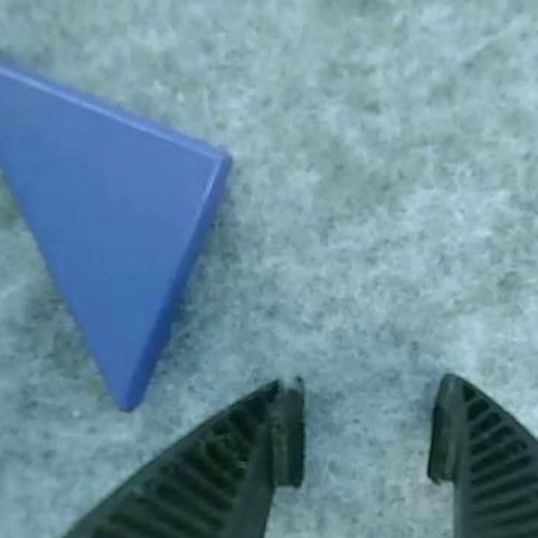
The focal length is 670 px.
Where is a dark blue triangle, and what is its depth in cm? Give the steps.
Position in the image: (116, 194)
Edges: (33, 231), (208, 147)
Span in pixels = √((208 − 33)² + (231 − 147)²) = 194 px
True span ≈ 3.0 cm
Distance from the camera = focal length × true span ÷ span in pixels = 670 × 3.0 ÷ 194 = 10.4 cm
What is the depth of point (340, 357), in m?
0.12
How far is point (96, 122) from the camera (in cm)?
10.5
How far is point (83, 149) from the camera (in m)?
0.11
